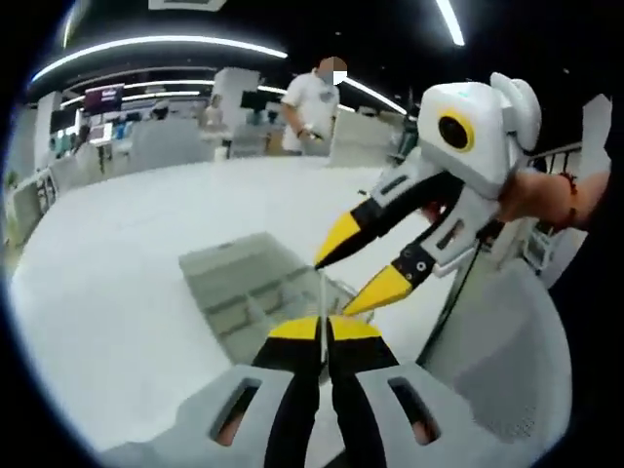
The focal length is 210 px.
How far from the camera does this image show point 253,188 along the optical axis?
678mm

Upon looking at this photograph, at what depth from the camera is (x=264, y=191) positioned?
669mm

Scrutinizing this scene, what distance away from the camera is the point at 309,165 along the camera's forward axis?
3.984 feet

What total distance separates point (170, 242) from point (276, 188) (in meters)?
0.435

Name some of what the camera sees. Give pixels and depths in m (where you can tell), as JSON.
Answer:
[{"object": "white counter", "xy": [117, 292]}, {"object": "dual guide fixture", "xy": [249, 283], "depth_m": 0.253}, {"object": "clear divider", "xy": [321, 292]}]

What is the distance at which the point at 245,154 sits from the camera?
285.4cm

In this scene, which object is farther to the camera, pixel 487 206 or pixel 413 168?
pixel 413 168

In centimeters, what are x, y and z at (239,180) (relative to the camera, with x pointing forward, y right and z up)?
(74.0, -31.2, 18.0)

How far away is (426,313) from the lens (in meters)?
0.290

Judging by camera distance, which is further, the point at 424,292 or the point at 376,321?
the point at 424,292

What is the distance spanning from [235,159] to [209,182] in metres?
0.492

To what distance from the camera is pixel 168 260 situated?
0.294m

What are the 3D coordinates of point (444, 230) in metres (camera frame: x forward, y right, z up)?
(0.121, 0.082, -0.002)

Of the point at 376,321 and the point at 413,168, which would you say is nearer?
the point at 413,168

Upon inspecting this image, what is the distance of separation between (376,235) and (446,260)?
0.063 metres

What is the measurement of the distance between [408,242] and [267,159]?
1006mm

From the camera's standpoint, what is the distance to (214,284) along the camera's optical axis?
9.42 inches

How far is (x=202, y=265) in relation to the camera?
0.869ft
